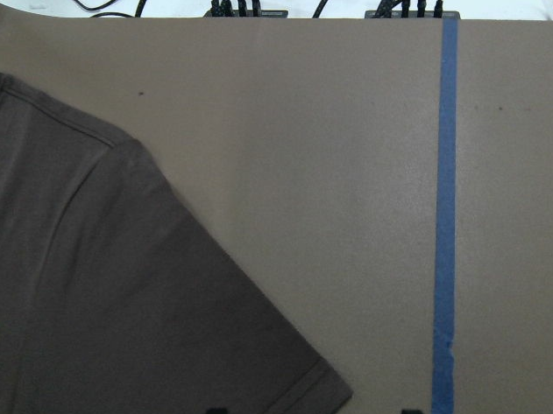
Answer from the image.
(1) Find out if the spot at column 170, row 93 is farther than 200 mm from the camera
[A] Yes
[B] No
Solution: [A]
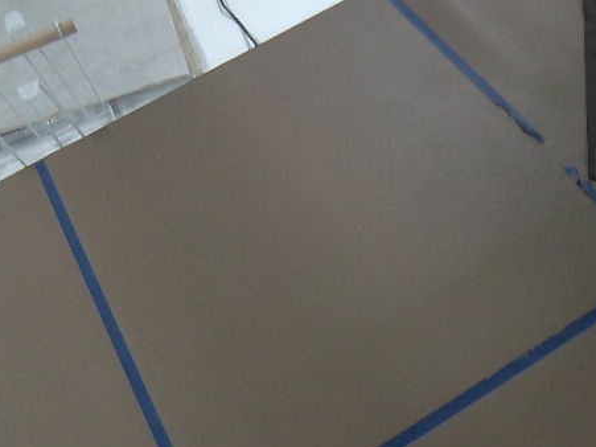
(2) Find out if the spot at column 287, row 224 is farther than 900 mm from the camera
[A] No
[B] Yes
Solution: [A]
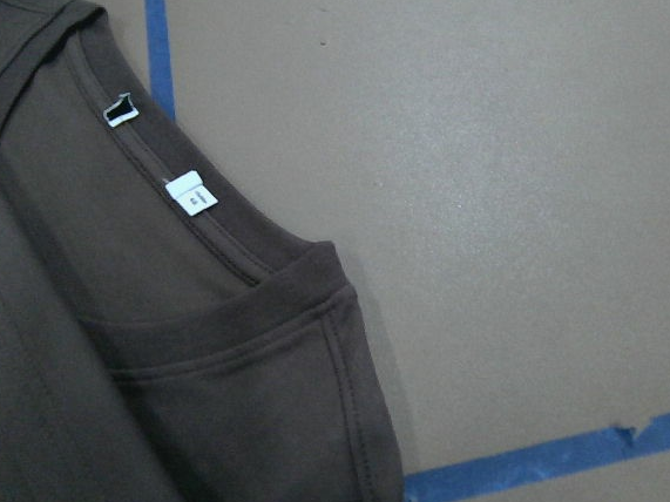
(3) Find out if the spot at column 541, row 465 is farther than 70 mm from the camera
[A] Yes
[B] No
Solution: [A]
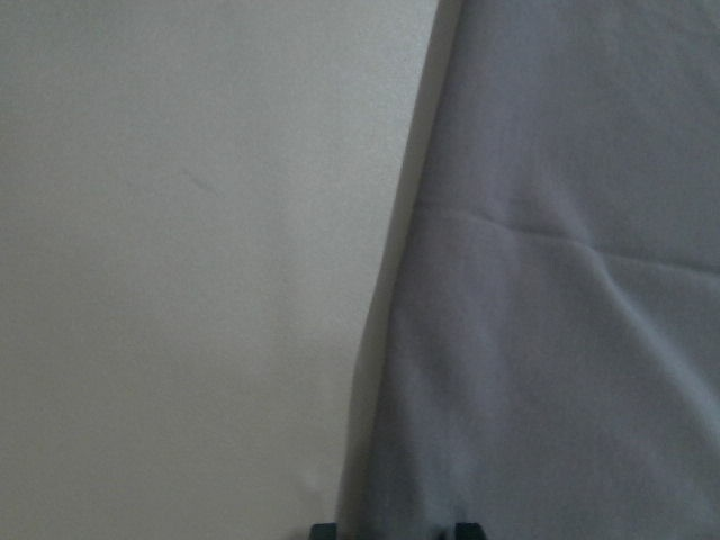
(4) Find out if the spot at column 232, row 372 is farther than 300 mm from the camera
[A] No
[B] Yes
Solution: [A]
